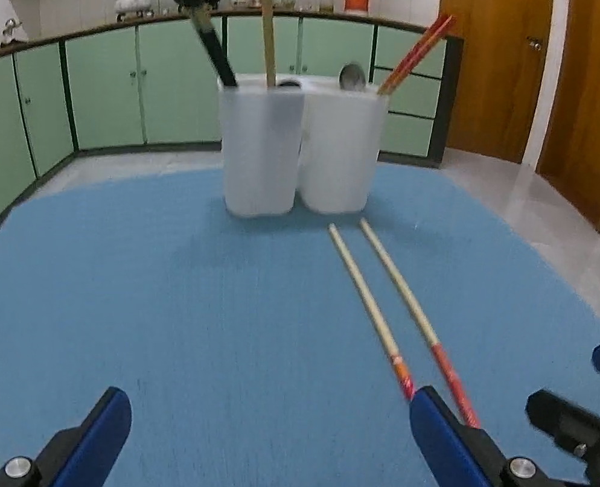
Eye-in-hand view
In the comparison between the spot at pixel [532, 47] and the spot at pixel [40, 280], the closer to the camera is the spot at pixel [40, 280].
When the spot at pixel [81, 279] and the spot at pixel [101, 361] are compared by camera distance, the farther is the spot at pixel [81, 279].
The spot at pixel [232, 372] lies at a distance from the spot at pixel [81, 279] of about 6 inches.
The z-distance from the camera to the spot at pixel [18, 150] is 53 inches.
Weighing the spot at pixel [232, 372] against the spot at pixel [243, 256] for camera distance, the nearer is the spot at pixel [232, 372].
